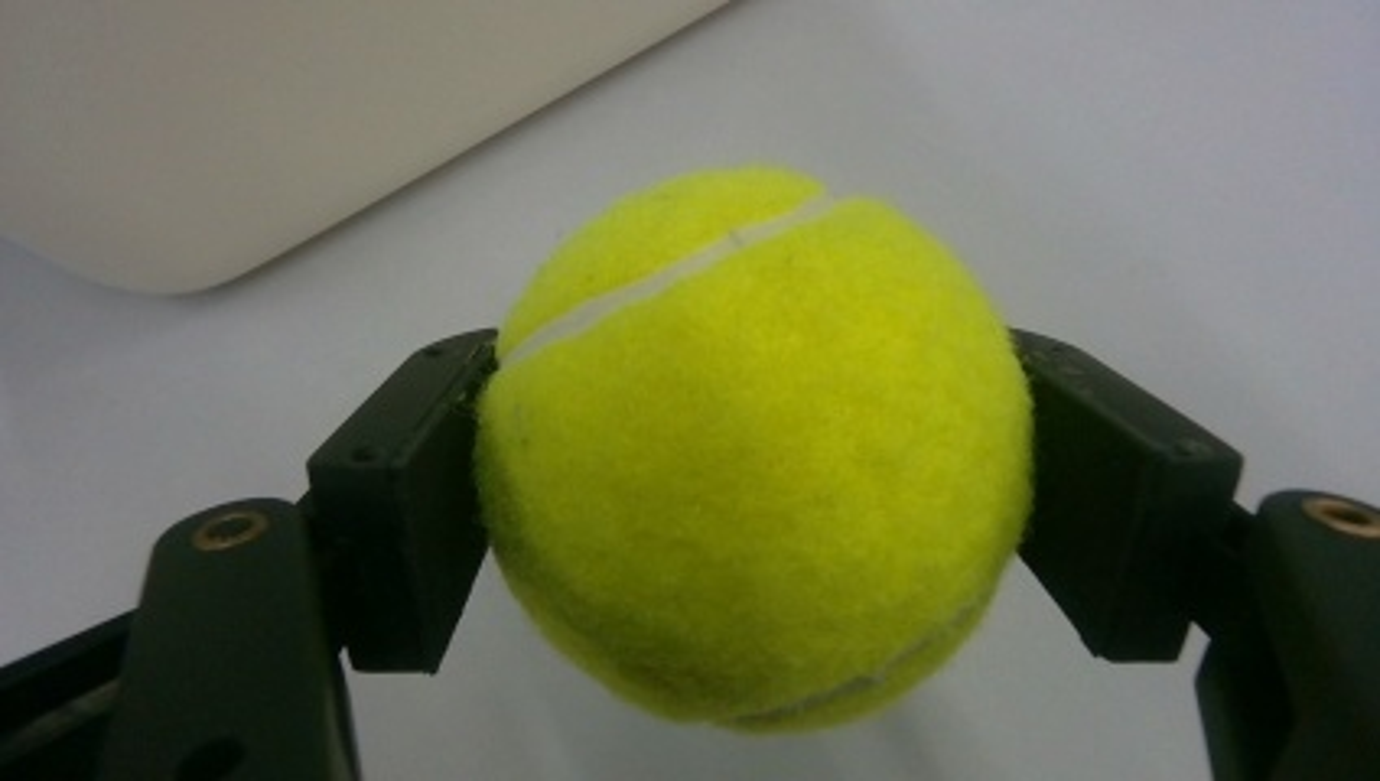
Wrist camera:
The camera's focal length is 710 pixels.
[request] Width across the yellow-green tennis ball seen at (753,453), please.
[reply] around 6 centimeters
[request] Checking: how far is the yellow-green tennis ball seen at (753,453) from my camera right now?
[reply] around 7 centimeters
